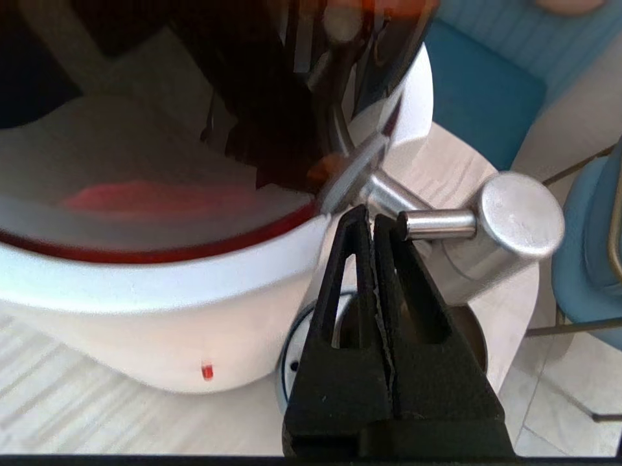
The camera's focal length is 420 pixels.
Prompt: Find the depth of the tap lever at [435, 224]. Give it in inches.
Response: The camera is 4.3 inches from the tap lever at [435, 224].

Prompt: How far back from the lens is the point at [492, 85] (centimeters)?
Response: I'd estimate 101.0 centimeters.

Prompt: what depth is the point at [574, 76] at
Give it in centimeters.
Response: I'd estimate 98.4 centimeters.

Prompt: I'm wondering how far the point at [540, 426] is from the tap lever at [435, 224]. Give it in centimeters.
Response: Somewhere around 126.4 centimeters.

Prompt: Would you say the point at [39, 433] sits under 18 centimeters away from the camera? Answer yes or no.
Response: no

